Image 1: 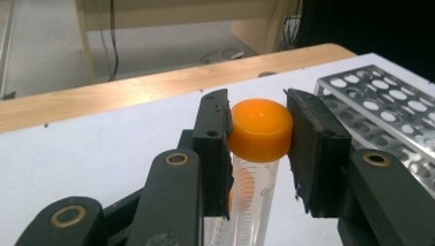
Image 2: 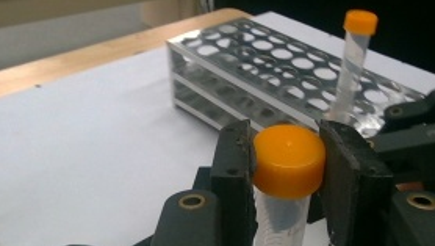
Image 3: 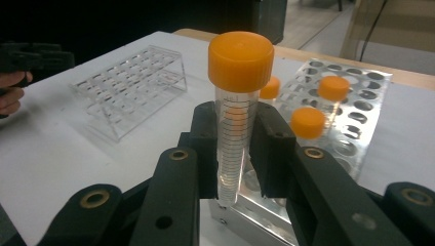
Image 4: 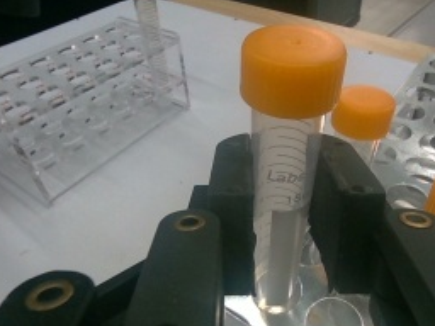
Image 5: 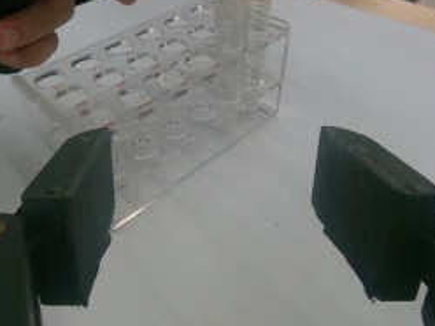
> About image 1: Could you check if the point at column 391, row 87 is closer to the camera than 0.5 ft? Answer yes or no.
no
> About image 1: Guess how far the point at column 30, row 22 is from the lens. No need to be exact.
Roughly 8 ft.
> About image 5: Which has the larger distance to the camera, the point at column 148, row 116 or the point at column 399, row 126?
Looks like the point at column 399, row 126.
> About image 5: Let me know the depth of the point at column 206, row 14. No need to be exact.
It's about 1 ft away.
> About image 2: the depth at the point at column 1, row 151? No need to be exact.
Close to 1 ft.
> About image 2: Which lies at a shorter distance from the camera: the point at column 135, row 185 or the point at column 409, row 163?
The point at column 409, row 163 is closer to the camera.
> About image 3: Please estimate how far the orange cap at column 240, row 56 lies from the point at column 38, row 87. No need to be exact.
Around 2 ft.
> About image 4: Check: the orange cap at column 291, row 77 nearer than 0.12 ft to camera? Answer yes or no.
no
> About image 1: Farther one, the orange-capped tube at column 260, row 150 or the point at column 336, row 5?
That would be the point at column 336, row 5.
